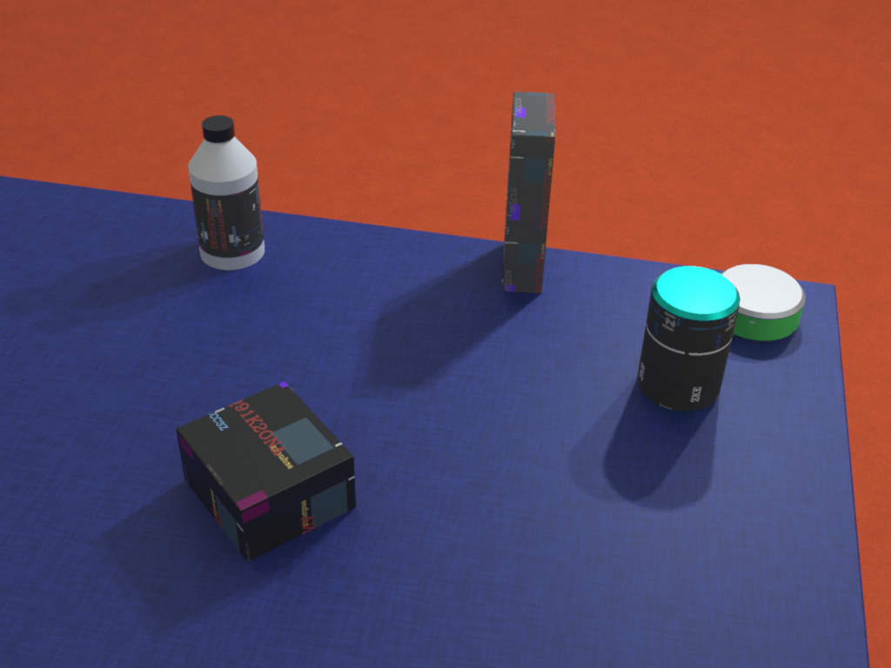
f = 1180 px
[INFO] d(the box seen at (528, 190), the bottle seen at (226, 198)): 0.3m
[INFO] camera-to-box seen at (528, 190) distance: 1.1m
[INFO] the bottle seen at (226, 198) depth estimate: 1.1m
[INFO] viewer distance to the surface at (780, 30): 3.5m
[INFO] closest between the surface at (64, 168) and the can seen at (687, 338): the can seen at (687, 338)
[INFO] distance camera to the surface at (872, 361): 2.3m
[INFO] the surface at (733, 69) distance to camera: 3.3m
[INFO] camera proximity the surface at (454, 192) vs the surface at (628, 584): the surface at (628, 584)
